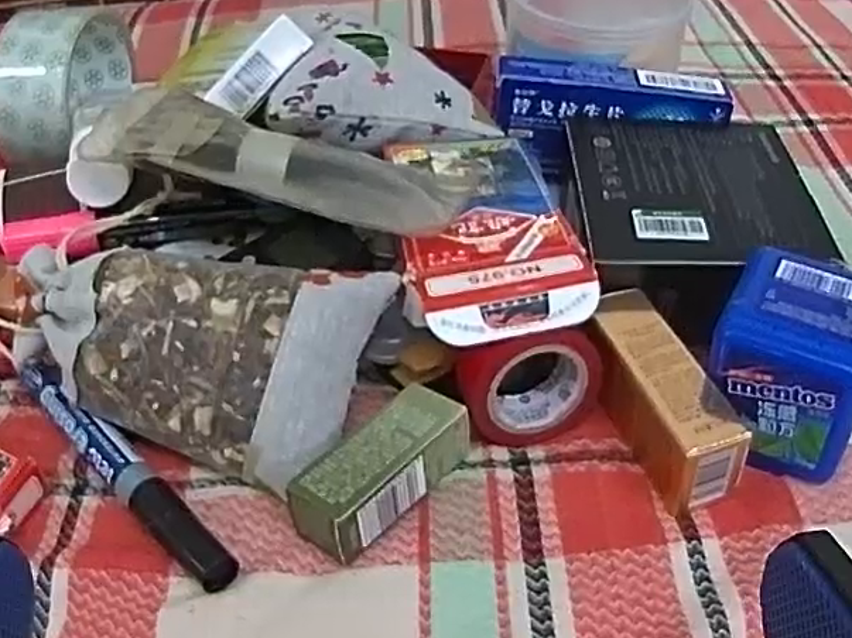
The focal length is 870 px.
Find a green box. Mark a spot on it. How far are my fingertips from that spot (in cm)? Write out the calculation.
Where the fingertips would meet: at (408, 524), depth ≈ 12.9 cm
Green box: at (394, 456), depth ≈ 26.1 cm
Ahead = object depth - fingertip depth = 26.1 - 12.9 = 13.2 cm
Right of the fingertips ≈ -0.3 cm
Down from the fingertips ≈ 1.6 cm
Straight-line distance = √(ahead² + right² + down²) = √(13.2² + (-0.3)² + 1.6²) = 13.3 cm
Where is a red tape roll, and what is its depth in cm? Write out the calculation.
Position in the image: (529, 387)
Edges: (465, 403), (601, 375)
Apparent size = √((601 - 465)² + (403 - 375)²) = 139 px
Actual size ≈ 4.8 cm
Depth = focal length × actual size / apparent size = 870 × 4.8 / 139 = 30.0 cm
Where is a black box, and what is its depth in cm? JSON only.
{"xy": [677, 202], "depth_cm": 32.8}
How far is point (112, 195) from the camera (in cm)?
34.6
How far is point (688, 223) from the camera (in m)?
0.318
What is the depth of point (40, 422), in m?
0.307
